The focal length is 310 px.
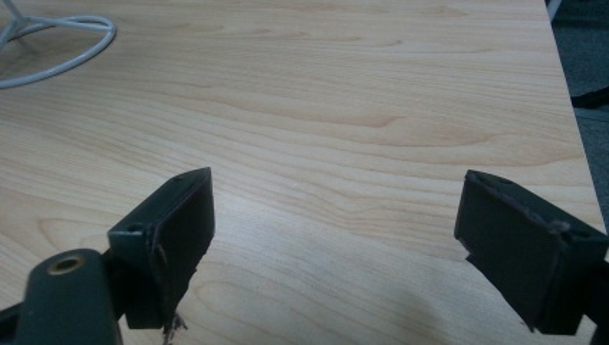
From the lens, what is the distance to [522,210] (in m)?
0.069

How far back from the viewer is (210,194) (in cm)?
9.6

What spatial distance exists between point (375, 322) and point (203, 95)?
0.182 m

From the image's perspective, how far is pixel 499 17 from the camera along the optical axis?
263 millimetres

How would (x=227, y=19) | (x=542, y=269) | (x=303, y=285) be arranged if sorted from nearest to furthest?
(x=542, y=269), (x=303, y=285), (x=227, y=19)

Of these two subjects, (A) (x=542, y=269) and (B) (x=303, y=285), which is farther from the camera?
(B) (x=303, y=285)

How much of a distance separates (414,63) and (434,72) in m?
0.017

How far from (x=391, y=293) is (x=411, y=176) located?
0.202ft

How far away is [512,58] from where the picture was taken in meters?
0.219

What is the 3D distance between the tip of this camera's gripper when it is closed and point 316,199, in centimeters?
3.8

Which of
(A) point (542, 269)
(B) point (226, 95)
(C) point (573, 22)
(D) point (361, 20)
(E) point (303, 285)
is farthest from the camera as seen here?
(C) point (573, 22)

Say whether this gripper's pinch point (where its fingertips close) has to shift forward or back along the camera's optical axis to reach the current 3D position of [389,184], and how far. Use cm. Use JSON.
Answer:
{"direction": "forward", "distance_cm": 4.0}

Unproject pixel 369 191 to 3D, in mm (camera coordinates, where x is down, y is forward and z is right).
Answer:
(9, 150, 32)

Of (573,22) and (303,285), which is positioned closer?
(303,285)

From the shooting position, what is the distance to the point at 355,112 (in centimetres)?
19.2

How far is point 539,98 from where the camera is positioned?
0.187 meters

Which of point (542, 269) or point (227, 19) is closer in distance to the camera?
point (542, 269)

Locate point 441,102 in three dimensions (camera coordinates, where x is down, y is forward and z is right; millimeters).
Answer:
(-44, 192, 86)

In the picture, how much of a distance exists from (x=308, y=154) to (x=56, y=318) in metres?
0.134

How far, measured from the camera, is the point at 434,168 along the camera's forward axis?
0.514 feet

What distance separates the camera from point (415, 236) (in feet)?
0.433

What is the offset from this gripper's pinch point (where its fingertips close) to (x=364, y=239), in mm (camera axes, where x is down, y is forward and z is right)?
(20, 21, 17)

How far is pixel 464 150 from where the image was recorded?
163 millimetres

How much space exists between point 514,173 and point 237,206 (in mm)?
136

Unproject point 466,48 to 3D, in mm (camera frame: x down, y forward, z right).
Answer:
(-95, 234, 123)

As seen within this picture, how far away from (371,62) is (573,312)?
201 millimetres

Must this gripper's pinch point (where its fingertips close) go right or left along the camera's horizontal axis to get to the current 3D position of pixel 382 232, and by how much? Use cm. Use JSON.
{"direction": "right", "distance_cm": 2.5}
